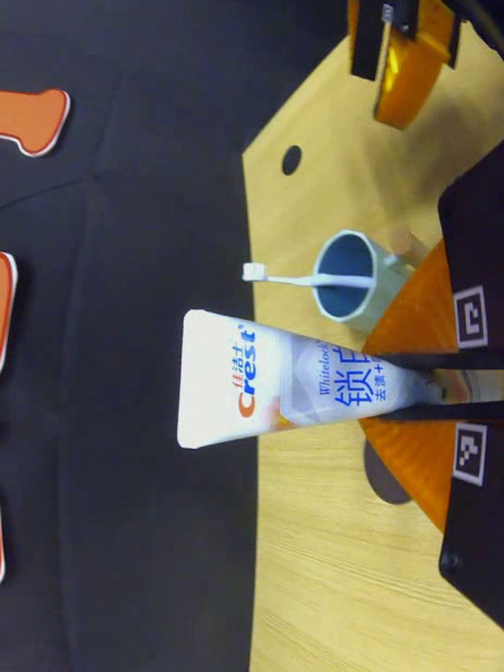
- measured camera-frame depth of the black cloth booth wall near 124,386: 39 cm
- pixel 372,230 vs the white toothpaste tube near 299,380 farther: pixel 372,230
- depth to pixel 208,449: 45 cm
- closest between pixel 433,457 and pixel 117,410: pixel 433,457
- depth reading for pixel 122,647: 28 cm
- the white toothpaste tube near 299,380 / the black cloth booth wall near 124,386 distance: 36 cm
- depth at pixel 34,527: 26 cm
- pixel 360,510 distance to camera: 35 cm
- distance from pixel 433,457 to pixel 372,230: 39 cm
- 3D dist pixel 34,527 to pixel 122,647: 21 cm
